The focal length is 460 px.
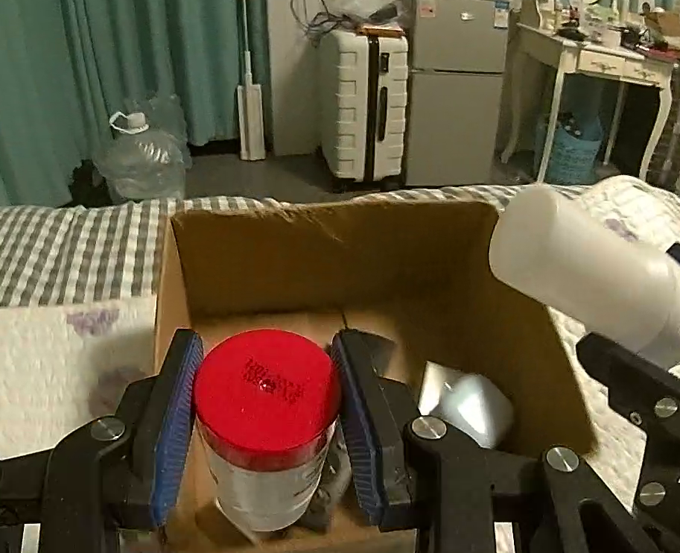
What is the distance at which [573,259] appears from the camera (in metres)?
0.120

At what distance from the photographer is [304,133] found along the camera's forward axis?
2095 millimetres

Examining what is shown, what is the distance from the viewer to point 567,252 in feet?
0.390

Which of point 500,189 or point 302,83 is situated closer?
point 500,189

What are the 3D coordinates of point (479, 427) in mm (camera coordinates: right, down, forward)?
(88, 93, 265)

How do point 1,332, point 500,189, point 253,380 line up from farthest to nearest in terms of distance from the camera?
point 500,189, point 1,332, point 253,380

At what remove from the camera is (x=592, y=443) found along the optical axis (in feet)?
0.681

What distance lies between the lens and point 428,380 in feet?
0.996

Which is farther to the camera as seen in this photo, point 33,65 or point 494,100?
point 494,100

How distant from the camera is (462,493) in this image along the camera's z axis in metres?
0.067

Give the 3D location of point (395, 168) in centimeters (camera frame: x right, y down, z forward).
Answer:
(23.1, -42.8, 180.1)

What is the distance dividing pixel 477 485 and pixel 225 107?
2176 mm

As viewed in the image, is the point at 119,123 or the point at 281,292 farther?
the point at 119,123

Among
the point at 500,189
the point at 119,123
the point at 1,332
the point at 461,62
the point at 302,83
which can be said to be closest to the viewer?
the point at 1,332

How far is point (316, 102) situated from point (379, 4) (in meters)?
0.648

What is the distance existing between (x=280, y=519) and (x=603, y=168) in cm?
253.3

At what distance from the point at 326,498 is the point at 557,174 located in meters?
1.977

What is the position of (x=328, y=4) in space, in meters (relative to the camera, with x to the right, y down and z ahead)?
(-0.012, -1.132, 1.690)

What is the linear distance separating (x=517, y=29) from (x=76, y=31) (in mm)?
2007

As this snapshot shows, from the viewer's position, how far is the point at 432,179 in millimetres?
1865

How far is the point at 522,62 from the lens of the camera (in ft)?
6.039

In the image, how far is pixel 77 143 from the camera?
1.801 m

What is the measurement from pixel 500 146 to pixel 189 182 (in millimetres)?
1508
